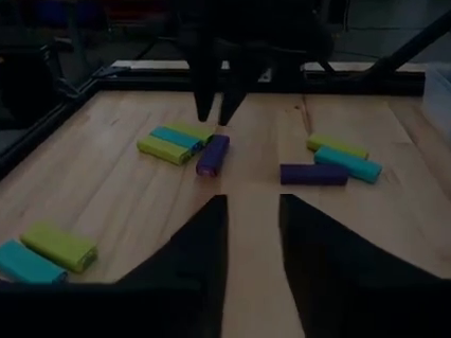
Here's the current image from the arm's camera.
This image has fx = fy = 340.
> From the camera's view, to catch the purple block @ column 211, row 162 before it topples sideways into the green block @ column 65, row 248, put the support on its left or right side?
left
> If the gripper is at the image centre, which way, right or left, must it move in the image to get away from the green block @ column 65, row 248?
right
